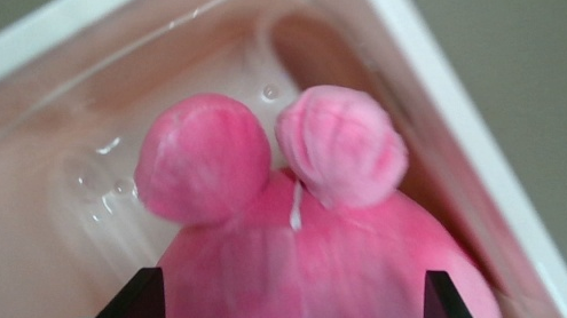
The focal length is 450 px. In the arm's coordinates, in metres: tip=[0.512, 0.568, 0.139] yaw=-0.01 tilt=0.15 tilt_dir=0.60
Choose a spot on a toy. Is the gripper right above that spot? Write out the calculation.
Toy: at (296, 267)
Going straight down, the gripper lands at: (296, 264)
Offset right in the image ~ 0.000 m
Offset up in the image ~ -0.001 m
Image right, in the arm's axes = (cos(yaw), sin(yaw)) = (cos(-0.01), sin(-0.01)) = (1.000, -0.010)
Image up, in the arm's axes = (-sin(yaw), cos(yaw)) = (0.010, 1.000)
Move = offset right * image right + offset up * image up = 0.000 * (1.000, -0.010) + (-0.001) * (0.010, 1.000) = (0.000, -0.001) m
New position = tip + move = (0.512, 0.568) + (0.000, -0.001) = (0.512, 0.567) m
Length of the move = sqrt(0.000**2 + (-0.001)**2) = 0.001 m
Lined up (within 0.02 m)? 0.001 < 0.02, so yes
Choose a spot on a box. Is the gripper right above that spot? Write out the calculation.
Box: at (254, 5)
Going straight down, the gripper lands at: (296, 264)
Offset right in the image ~ -0.016 m
Offset up in the image ~ 0.121 m
Image right, in the arm's axes = (cos(yaw), sin(yaw)) = (cos(-0.01), sin(-0.01)) = (1.000, -0.010)
Image up, in the arm's axes = (-sin(yaw), cos(yaw)) = (0.010, 1.000)
Move = offset right * image right + offset up * image up = -0.016 * (1.000, -0.010) + 0.121 * (0.010, 1.000) = (-0.015, 0.121) m
New position = tip + move = (0.512, 0.568) + (-0.015, 0.121) = (0.497, 0.689) m
Length of the move = sqrt((-0.015)**2 + 0.121**2) = 0.122 m
Lined up (within 0.02 m)? 0.122 >= 0.02, so no
